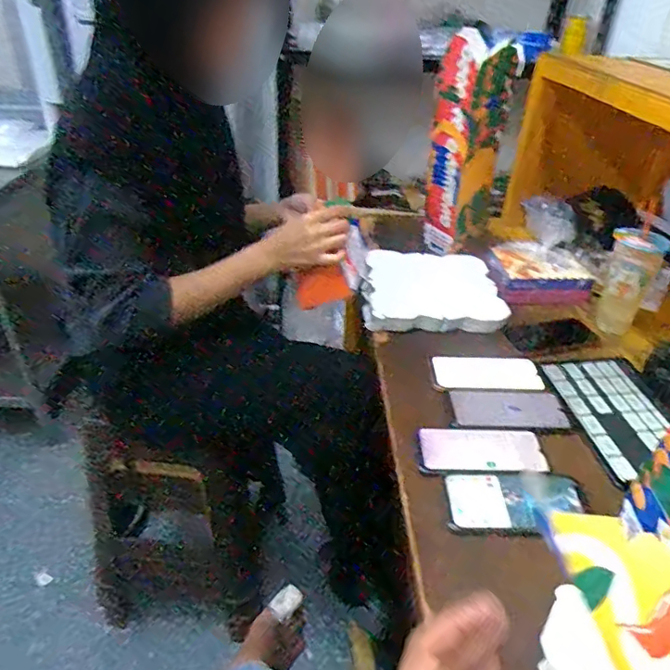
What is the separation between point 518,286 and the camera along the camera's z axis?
3.193 ft

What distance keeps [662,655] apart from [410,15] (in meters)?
1.943

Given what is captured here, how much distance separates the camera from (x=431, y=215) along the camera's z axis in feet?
3.488

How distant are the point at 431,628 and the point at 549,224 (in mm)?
868

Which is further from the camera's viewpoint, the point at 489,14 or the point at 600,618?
the point at 489,14

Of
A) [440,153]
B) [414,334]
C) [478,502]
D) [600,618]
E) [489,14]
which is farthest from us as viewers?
[489,14]

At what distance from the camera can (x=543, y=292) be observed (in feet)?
3.210

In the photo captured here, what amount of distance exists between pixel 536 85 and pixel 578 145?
17.5 centimetres

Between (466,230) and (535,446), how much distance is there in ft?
1.708

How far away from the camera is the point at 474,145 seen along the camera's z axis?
3.178ft

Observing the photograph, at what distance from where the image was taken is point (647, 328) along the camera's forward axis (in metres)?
0.980

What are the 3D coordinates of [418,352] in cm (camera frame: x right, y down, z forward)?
(13.4, 2.8, 84.4)

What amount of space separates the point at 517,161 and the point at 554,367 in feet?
2.001

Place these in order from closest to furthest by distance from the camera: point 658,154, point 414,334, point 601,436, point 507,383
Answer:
point 601,436 → point 507,383 → point 414,334 → point 658,154

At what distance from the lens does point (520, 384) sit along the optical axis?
794 mm

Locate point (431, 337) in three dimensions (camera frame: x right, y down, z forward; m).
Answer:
(0.163, 0.004, 0.890)

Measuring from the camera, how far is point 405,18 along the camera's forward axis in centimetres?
175.3

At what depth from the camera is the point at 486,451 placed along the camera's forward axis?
0.682 metres

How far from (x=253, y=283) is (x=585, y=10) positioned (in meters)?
1.472

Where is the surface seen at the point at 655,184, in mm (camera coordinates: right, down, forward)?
(722, -337, 1152)

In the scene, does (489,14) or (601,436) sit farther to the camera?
(489,14)

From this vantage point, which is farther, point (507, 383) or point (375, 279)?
point (375, 279)

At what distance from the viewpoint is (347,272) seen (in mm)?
756
